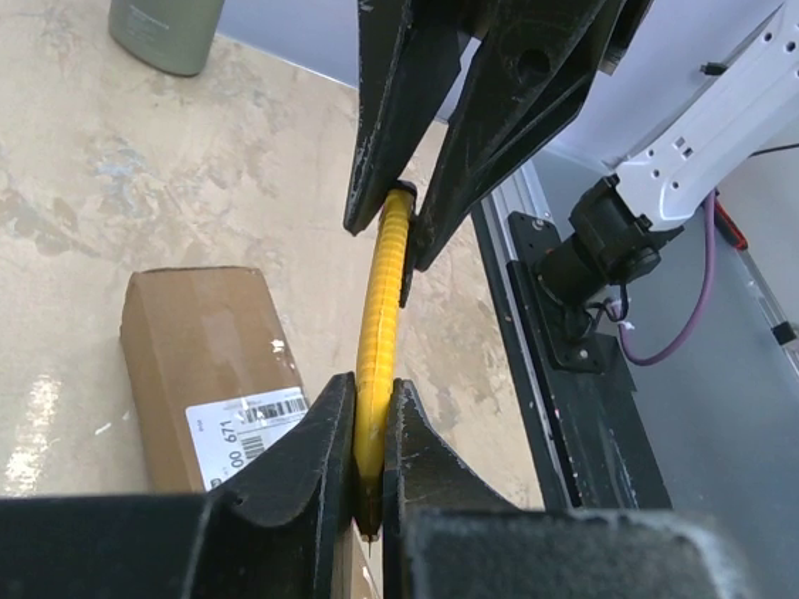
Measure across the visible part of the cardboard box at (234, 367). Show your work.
Actual size ≈ 8.9 cm
Endpoints: (133, 389), (291, 355)
Apparent size = √((291 − 133)² + (389 − 355)²) = 162 px
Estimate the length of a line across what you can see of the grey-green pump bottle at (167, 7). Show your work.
Actual size ≈ 8.6 cm
Endpoints: (112, 0), (219, 15)
Apparent size = √((219 − 112)² + (15 − 0)²) = 108 px
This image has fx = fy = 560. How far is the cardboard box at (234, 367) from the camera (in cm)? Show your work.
Distance from the camera = focal length × actual size ÷ apparent size = 560 × 8.9 ÷ 162 = 30.8 cm
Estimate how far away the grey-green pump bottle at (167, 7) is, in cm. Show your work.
Distance from the camera = focal length × actual size ÷ apparent size = 560 × 8.6 ÷ 108 = 44.6 cm
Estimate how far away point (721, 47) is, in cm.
71.4
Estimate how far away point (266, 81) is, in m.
0.559
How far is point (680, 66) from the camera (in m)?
0.732
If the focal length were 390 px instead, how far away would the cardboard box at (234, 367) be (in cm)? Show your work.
Distance from the camera = focal length × actual size ÷ apparent size = 390 × 8.9 ÷ 162 = 21.4 cm
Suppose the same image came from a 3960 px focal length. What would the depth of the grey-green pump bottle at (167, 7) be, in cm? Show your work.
Distance from the camera = focal length × actual size ÷ apparent size = 3960 × 8.6 ÷ 108 = 315.3 cm
